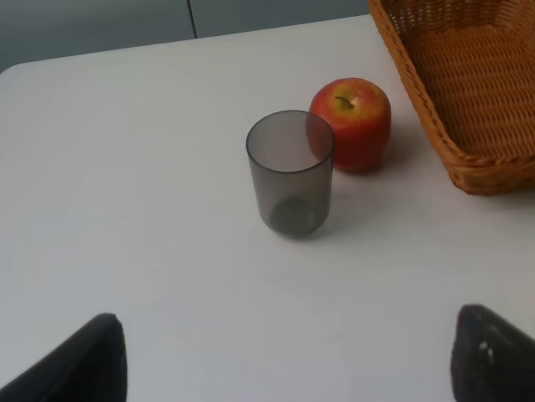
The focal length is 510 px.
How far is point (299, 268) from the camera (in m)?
0.43
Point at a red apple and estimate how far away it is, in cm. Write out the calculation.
Location: (351, 123)
Edges: (337, 79), (376, 165)
Size in pixels = √((376 − 337)² + (165 − 79)²) = 94 px
True size ≈ 9.0 cm
Depth = focal length × true size / size in pixels = 510 × 9.0 / 94 = 48.8 cm
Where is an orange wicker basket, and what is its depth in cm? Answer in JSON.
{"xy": [468, 93], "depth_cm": 54.3}
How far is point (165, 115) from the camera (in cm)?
57.5
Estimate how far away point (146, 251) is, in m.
0.46
